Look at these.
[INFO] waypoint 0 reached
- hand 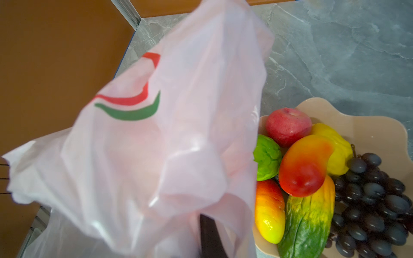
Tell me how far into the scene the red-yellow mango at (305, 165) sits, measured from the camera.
approx. 0.17 m
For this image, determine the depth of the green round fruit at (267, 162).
approx. 0.20 m
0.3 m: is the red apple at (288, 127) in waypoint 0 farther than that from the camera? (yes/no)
no
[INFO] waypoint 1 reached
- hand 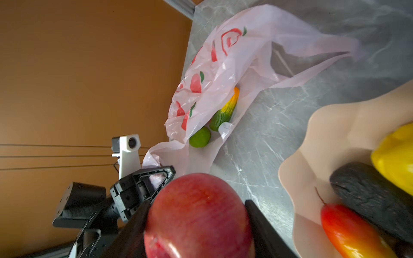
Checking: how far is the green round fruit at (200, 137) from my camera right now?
approx. 0.42 m
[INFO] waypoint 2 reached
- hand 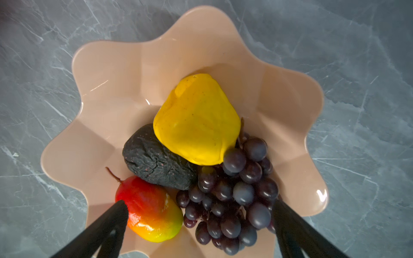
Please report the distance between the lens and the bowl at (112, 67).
approx. 0.12 m
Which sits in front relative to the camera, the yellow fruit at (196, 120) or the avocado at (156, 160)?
the yellow fruit
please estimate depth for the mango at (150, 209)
approx. 0.14 m
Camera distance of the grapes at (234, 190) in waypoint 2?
approx. 0.13 m
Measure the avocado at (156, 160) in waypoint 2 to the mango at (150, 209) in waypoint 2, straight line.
approx. 0.05 m
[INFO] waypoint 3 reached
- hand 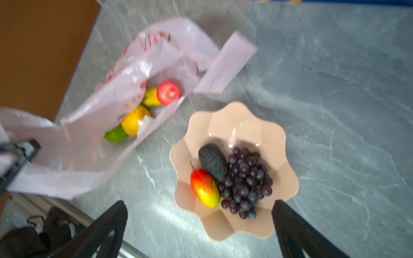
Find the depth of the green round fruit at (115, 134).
approx. 0.38 m
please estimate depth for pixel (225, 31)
approx. 0.42 m
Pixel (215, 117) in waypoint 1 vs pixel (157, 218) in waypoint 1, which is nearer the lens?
pixel (157, 218) in waypoint 1
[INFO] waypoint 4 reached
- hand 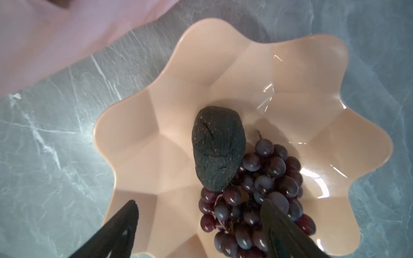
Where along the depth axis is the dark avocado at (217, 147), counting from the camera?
approx. 0.12 m
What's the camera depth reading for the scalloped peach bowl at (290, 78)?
approx. 0.13 m
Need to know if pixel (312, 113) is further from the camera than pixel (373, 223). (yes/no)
no
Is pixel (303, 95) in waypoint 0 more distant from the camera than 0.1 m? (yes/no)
yes
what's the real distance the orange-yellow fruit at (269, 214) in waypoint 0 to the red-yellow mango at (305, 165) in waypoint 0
approx. 0.08 m
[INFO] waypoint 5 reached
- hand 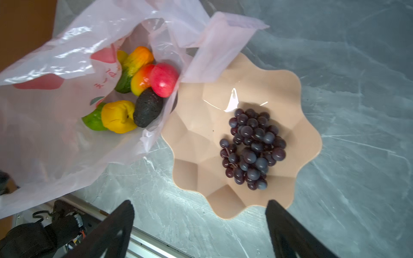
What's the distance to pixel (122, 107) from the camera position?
approx. 0.32 m
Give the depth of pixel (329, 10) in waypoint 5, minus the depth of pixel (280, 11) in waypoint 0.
-0.14 m
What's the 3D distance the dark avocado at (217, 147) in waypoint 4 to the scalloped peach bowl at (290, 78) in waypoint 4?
approx. 0.09 m
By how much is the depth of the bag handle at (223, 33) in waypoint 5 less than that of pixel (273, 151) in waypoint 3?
0.15 m
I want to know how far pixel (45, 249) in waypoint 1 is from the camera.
approx. 0.54 m
